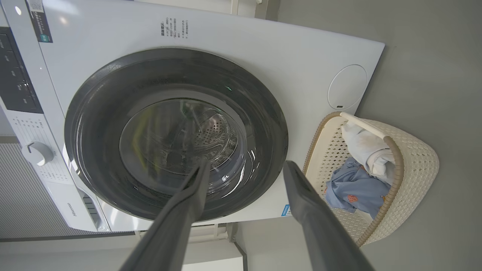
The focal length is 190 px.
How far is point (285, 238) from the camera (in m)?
0.87
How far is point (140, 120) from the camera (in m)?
0.40
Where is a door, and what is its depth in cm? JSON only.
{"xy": [93, 113], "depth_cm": 33.5}
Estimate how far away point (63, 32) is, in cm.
28.6
